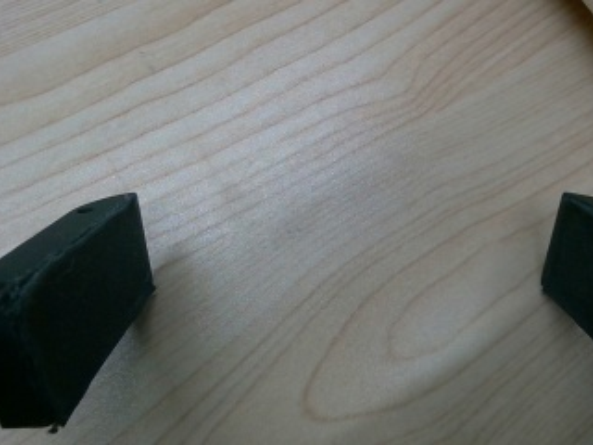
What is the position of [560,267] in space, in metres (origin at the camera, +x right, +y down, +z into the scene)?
(0.054, 0.009, 0.079)

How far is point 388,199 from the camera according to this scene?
0.105 m

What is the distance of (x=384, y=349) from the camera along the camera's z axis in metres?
0.092

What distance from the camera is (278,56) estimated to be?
4.89 inches

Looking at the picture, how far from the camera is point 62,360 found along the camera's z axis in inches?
2.53

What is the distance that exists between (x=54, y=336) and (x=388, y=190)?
0.079 m

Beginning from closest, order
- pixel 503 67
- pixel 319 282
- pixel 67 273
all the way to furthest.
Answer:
pixel 67 273
pixel 319 282
pixel 503 67

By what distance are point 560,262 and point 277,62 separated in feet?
0.309

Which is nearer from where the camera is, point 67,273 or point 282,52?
point 67,273

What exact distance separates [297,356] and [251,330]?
0.012 meters

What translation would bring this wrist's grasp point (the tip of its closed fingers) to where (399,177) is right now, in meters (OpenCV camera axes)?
(0.016, -0.008, 0.000)

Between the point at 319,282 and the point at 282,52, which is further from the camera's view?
the point at 282,52

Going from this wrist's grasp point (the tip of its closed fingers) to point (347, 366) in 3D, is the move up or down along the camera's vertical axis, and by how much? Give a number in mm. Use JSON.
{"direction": "down", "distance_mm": 37}

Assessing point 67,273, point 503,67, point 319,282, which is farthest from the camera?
point 503,67

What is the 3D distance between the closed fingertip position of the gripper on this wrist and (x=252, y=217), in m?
0.023

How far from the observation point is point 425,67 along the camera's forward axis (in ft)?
0.396

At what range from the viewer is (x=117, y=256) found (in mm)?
78

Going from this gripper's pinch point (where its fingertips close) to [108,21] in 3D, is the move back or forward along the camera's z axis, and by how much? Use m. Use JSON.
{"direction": "forward", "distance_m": 0.024}

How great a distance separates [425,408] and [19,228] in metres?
0.108

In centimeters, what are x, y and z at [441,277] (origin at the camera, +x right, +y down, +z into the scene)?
(3.6, 1.3, 9.7)

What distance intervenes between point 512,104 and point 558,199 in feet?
0.104

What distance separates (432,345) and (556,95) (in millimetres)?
85

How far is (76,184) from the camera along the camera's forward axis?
0.111 meters

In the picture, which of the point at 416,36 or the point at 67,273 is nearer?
the point at 67,273

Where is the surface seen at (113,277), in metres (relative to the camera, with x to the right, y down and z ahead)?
(-0.034, 0.010, 0.077)

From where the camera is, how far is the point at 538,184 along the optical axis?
0.345 ft

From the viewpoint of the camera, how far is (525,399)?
8.6 centimetres
